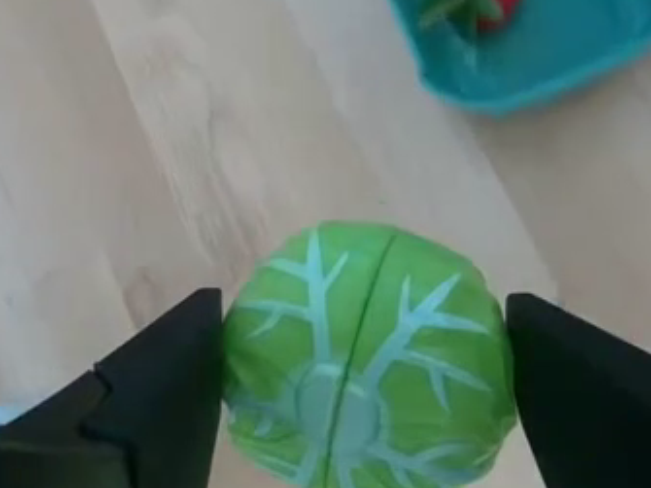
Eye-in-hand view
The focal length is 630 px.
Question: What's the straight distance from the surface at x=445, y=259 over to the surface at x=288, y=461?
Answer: approx 1.6 in

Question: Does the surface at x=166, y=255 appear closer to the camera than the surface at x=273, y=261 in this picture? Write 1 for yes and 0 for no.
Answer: 0

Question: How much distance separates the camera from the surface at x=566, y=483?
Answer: 3.5 in.

